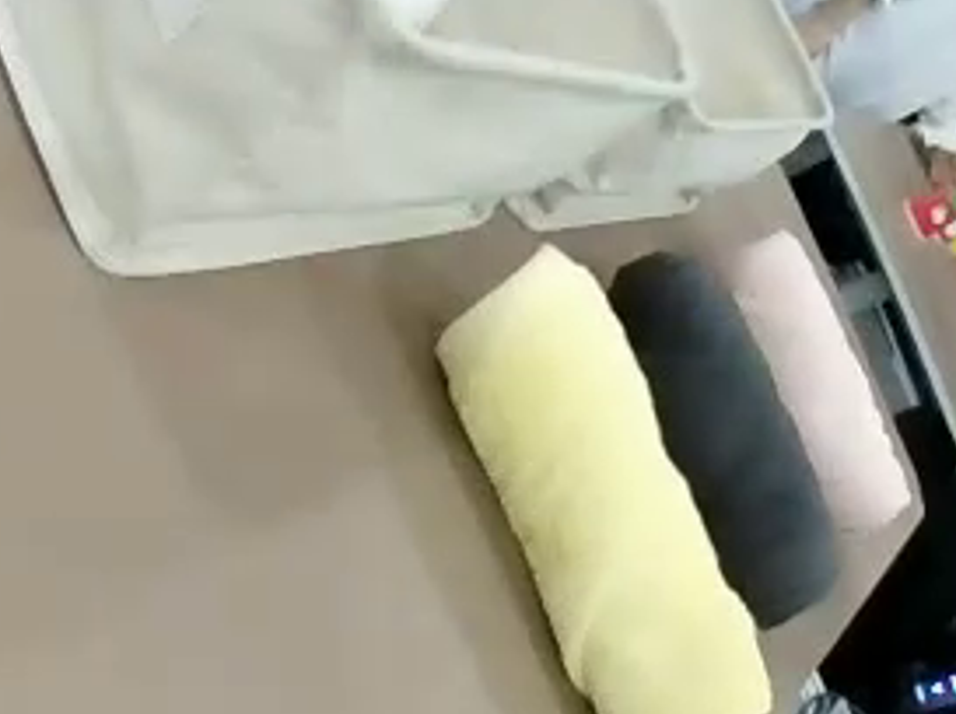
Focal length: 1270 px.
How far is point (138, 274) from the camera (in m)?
0.42
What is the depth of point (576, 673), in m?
0.55
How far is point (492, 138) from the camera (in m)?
0.47
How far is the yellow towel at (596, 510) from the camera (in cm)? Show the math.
True span ≈ 7.2 cm
Edges: (524, 543), (678, 475)
Span in the image = √((678 − 524)² + (543 − 475)²) = 168 px
Distance from the camera = focal length × true span / span in the image = 1270 × 7.2 / 168 = 54.4 cm
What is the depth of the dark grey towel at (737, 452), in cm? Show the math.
True span ≈ 20.5 cm
Edges: (651, 257), (806, 606)
Span in the image = √((806 − 651)² + (606 − 257)²) = 382 px
Distance from the camera = focal length × true span / span in the image = 1270 × 20.5 / 382 = 68.2 cm
